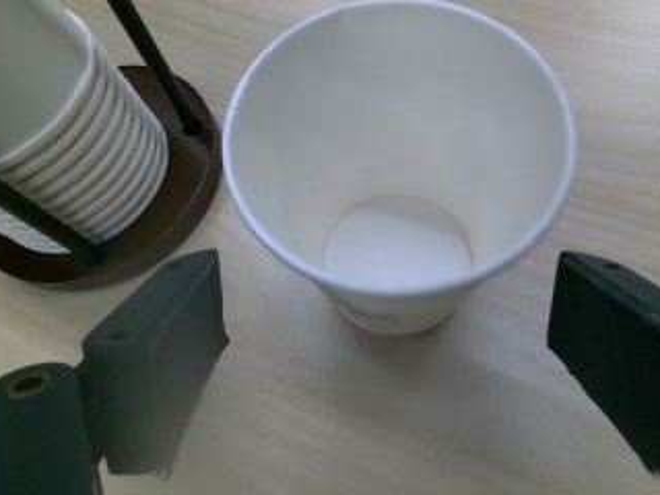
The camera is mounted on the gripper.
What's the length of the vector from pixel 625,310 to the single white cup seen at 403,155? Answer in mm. From pixel 625,310 to the single white cup seen at 403,155 it is 93 millimeters.
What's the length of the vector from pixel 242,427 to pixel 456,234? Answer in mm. From pixel 242,427 to pixel 456,234 it is 101 millimeters.
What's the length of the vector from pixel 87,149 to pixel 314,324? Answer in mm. From pixel 87,149 to pixel 314,324 it is 93 millimeters.
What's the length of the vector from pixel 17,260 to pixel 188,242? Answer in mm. From pixel 17,260 to pixel 188,242 it is 64 millimeters.
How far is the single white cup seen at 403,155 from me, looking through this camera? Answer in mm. The single white cup seen at 403,155 lies at roughly 153 millimeters from the camera.
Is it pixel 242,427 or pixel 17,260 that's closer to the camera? Of pixel 242,427 and pixel 17,260, nearest the camera position is pixel 242,427.
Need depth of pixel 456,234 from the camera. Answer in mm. In camera coordinates, pixel 456,234 has a depth of 164 millimeters.
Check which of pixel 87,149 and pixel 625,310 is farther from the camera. Measured from the camera, the farther of pixel 87,149 and pixel 625,310 is pixel 87,149.
